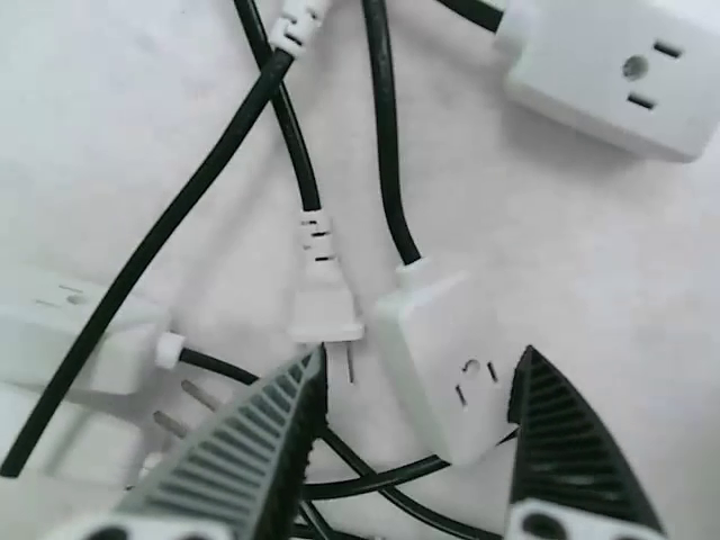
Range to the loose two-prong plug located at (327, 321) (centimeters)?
14.6 centimeters

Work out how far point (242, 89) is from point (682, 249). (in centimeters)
12.4 centimeters

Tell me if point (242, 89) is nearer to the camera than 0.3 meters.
yes

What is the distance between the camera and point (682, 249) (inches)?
5.4 inches

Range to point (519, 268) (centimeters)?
14.2 centimeters

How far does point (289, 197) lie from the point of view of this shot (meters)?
0.138 meters

